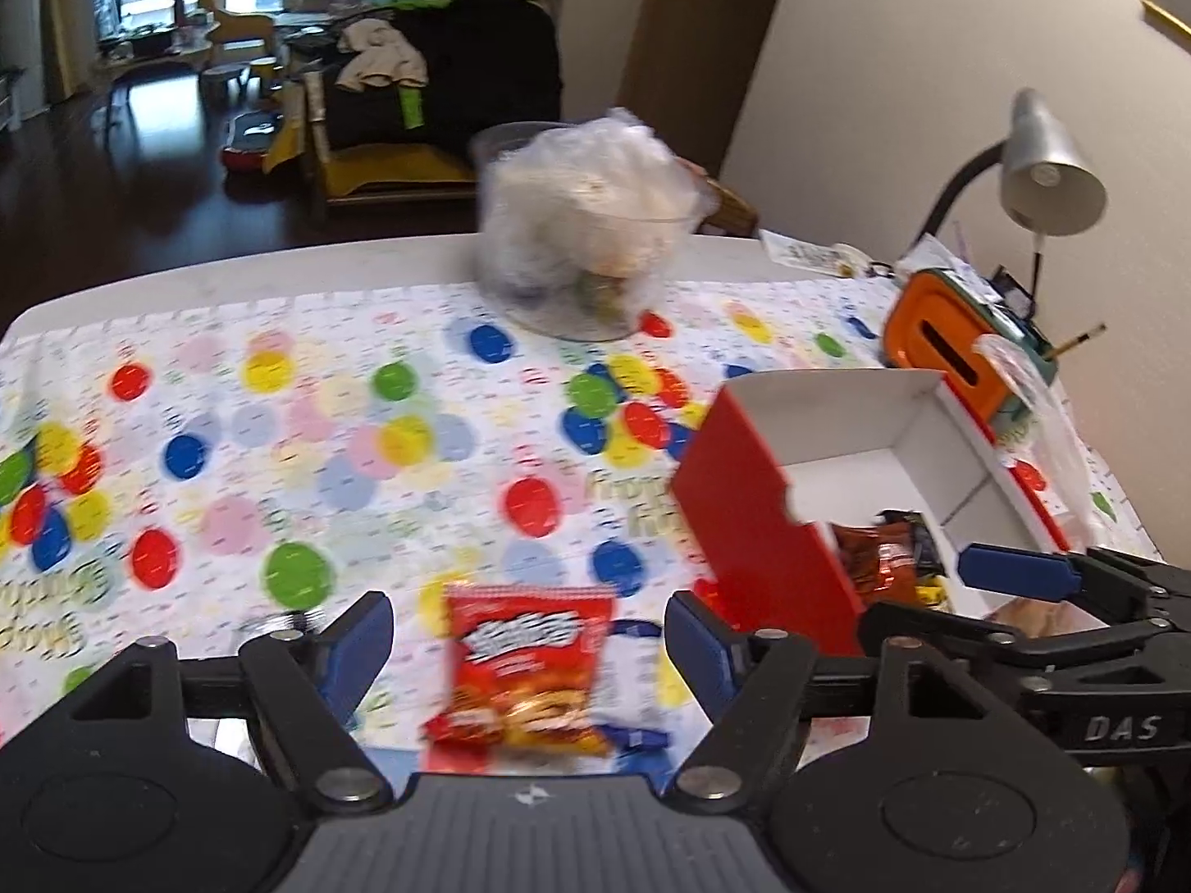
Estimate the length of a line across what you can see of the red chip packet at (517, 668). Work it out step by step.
Actual span: about 8.1 cm
Endpoints: (448, 666), (597, 672)
Span in the image = sqrt((597 - 448)^2 + (672 - 666)^2) = 149 px
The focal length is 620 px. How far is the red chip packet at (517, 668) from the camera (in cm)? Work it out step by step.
Depth = focal length * actual span / span in the image = 620 * 8.1 / 149 = 33.7 cm
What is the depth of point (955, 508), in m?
0.48
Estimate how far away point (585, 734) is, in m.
0.29
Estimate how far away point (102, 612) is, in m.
0.32
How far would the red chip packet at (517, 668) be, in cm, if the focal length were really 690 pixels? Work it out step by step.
Depth = focal length * actual span / span in the image = 690 * 8.1 / 149 = 37.5 cm
